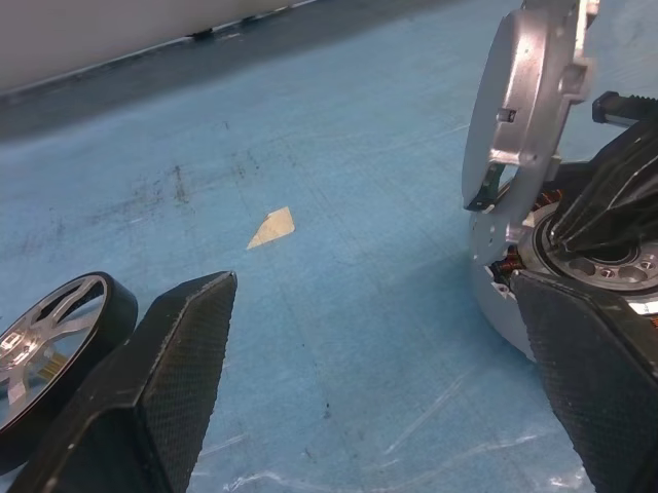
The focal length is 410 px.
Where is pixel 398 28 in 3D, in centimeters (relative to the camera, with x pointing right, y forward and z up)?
(7.6, 44.6, 24.7)

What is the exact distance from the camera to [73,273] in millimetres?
243

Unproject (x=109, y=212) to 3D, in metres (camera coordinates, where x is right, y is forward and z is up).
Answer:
(-0.155, 0.282, 0.026)

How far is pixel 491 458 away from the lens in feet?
0.44

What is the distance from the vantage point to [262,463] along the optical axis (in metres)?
0.14

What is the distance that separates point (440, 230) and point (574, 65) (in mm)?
122

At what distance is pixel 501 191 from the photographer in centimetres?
11.7

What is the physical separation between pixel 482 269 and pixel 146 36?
601mm

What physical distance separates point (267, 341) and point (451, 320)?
7.9 centimetres

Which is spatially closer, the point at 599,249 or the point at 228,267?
the point at 599,249

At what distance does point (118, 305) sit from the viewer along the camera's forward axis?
0.18m

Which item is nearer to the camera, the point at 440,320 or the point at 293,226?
the point at 440,320

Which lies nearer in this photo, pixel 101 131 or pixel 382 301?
pixel 382 301

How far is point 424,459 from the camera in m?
0.13

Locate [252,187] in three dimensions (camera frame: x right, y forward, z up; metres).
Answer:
(-0.051, 0.265, 0.040)

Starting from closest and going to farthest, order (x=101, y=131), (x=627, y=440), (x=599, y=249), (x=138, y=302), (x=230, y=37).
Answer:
(x=627, y=440)
(x=599, y=249)
(x=138, y=302)
(x=101, y=131)
(x=230, y=37)

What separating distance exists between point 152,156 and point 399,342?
0.856 feet

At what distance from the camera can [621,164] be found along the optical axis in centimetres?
13.8

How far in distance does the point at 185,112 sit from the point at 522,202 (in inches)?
13.78

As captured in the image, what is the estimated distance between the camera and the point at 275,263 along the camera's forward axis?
21.2 centimetres

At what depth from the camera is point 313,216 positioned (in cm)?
23.4

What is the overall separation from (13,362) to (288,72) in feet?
1.11

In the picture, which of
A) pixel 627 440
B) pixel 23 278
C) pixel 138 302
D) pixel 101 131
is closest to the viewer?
pixel 627 440
